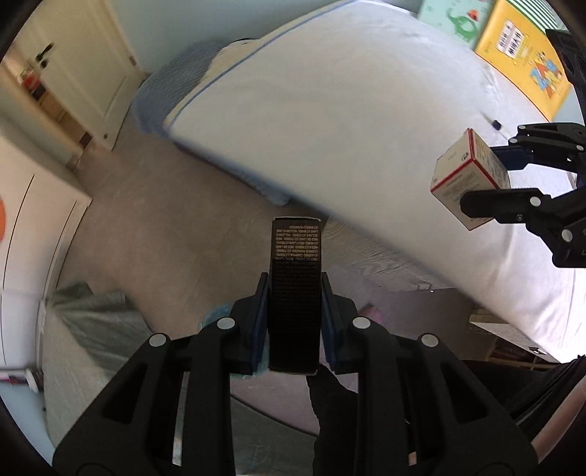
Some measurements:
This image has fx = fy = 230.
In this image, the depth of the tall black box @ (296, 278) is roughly 10.1 cm.
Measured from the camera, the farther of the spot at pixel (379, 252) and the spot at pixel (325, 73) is the spot at pixel (379, 252).
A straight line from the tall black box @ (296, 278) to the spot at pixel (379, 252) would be 40.5 cm long.
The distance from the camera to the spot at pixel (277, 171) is 18.5 cm.
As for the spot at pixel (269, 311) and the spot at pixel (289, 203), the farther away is the spot at pixel (289, 203).
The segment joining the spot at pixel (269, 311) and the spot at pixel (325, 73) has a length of 26.1 cm.
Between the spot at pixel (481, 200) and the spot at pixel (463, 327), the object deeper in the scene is the spot at pixel (463, 327).
